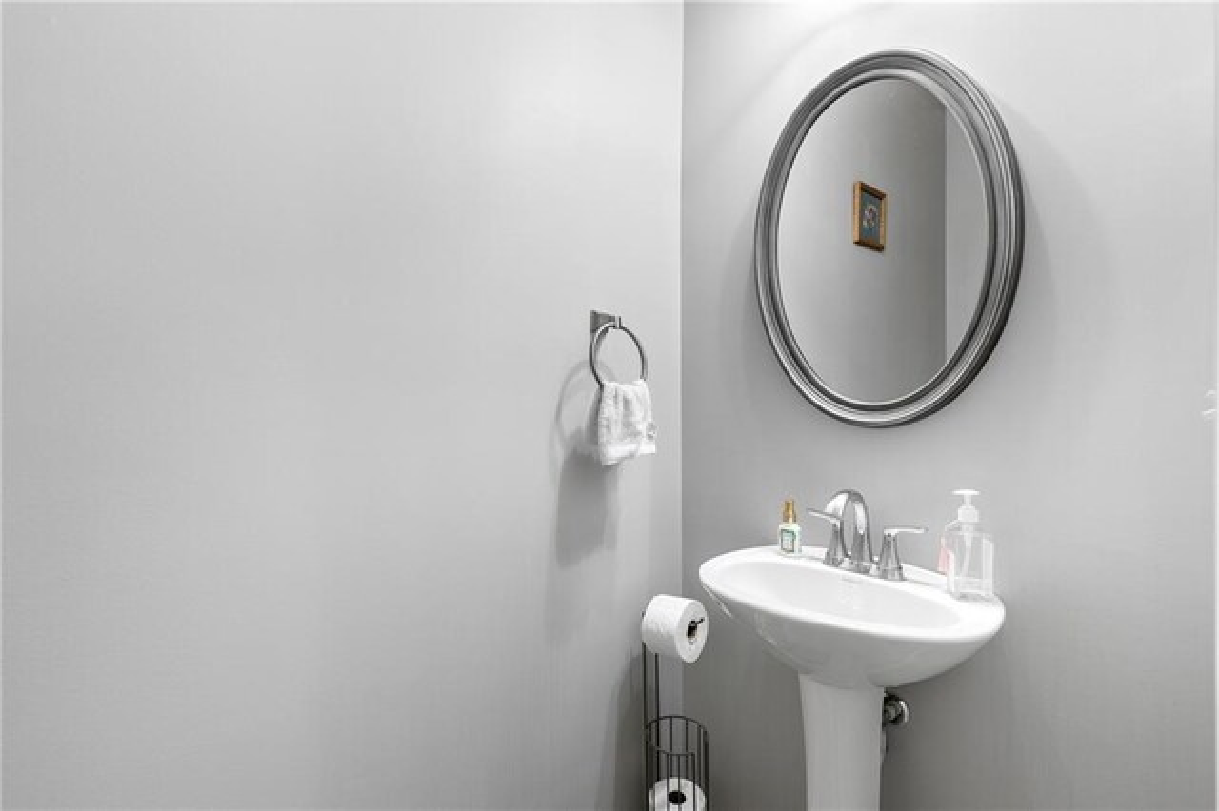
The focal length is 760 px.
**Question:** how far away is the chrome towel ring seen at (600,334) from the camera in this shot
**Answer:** 150.7 cm

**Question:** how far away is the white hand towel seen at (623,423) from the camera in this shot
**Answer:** 150.0 cm

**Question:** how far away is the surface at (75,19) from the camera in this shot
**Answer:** 92.5 cm

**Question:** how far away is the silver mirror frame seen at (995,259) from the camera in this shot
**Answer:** 131.5 cm

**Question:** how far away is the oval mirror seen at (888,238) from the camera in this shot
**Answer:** 147.5 cm

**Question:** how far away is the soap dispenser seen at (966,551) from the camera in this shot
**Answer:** 131.8 cm

